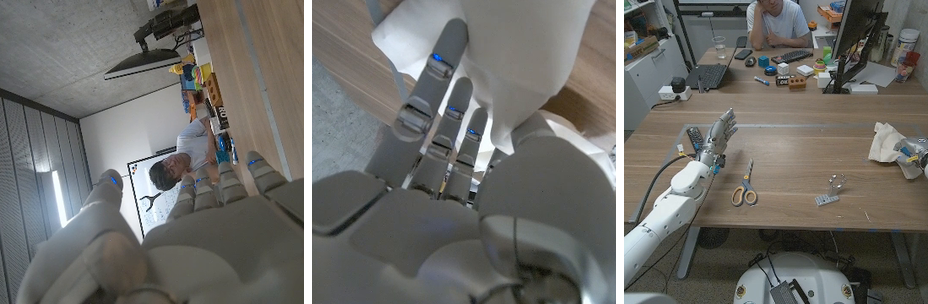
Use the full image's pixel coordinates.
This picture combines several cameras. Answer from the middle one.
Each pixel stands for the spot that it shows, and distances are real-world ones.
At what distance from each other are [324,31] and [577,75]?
1.109ft

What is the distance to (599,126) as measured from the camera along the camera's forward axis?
0.16 meters

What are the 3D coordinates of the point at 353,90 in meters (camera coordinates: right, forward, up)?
(-0.251, 0.483, 0.132)

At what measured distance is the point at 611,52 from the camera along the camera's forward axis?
0.10m

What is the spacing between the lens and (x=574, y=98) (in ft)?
0.49

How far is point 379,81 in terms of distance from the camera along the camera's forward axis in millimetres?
349

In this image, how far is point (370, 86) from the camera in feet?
1.29

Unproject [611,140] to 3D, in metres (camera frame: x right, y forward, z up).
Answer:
(0.135, 0.160, 0.010)

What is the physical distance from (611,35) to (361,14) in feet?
0.76

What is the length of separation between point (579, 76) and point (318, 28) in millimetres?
353

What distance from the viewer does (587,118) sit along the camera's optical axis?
0.16 metres

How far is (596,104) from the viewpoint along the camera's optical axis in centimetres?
14.0

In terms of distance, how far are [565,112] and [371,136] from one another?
80.1 centimetres

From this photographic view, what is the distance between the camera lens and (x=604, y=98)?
0.13 meters
